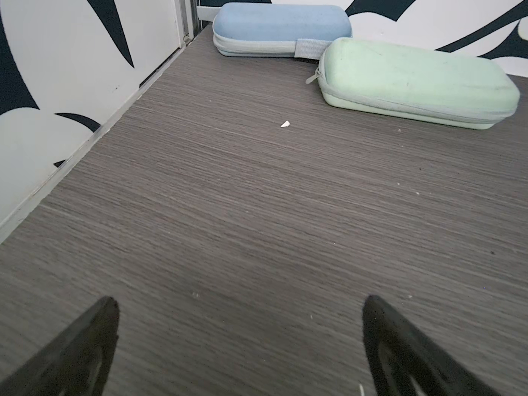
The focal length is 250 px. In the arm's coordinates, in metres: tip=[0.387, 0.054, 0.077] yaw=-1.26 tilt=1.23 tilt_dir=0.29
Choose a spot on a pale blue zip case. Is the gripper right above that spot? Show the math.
Pale blue zip case: pixel (281, 27)
Spot straight below the gripper: (225, 350)
Gap right in the image: about 0.066 m
Gap up in the image: about 0.304 m
Image right, in the arm's axes = (cos(yaw), sin(yaw)) = (cos(-1.26), sin(-1.26)) = (0.306, -0.952)
Image up, in the arm's axes = (-sin(yaw), cos(yaw)) = (0.952, 0.306)
Move = gap right * image right + gap up * image up = 0.066 * (0.306, -0.952) + 0.304 * (0.952, 0.306) = (0.310, 0.030) m
Target = tip + move = (0.387, 0.054) + (0.310, 0.030) = (0.697, 0.084) m
Distance to move = sqrt(0.310^2 + 0.030^2) = 0.311 m
Lined up (within 0.02 m)? 0.311 >= 0.02, so no
